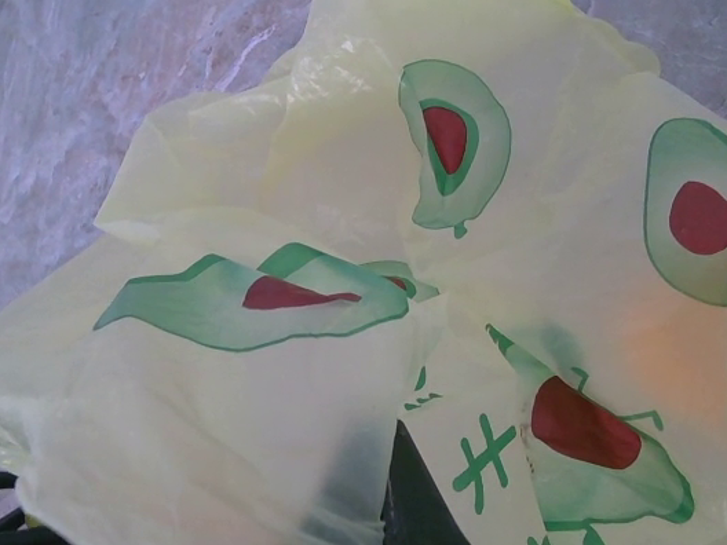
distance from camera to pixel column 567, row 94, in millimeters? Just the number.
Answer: 188
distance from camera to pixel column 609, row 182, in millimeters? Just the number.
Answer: 188
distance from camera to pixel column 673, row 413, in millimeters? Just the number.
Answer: 182
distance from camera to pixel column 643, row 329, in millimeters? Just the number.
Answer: 187
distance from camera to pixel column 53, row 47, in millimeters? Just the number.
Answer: 540
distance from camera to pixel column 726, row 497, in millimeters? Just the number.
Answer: 176
